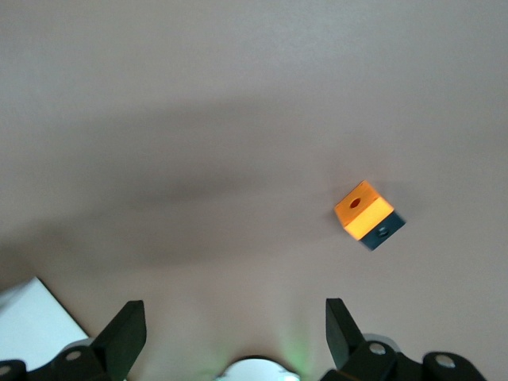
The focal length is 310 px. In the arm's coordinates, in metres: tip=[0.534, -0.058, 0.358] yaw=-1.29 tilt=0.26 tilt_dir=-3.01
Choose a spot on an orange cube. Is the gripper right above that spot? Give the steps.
Orange cube: pixel (363, 210)
Going straight down, the gripper lands at: (255, 148)
Gap right in the image: about 0.164 m
Gap up in the image: about -0.081 m
Image right, in the arm's axes = (cos(yaw), sin(yaw)) = (cos(-1.29), sin(-1.29)) = (0.277, -0.961)
Image up, in the arm's axes = (-sin(yaw), cos(yaw)) = (0.961, 0.277)
Move = gap right * image right + gap up * image up = 0.164 * (0.277, -0.961) + (-0.081) * (0.961, 0.277) = (-0.032, -0.180) m
Target = tip + move = (0.534, -0.058) + (-0.032, -0.180) = (0.502, -0.238) m
Distance to move = sqrt((-0.032)^2 + (-0.180)^2) = 0.183 m
Lined up (within 0.02 m)? 0.183 >= 0.02, so no
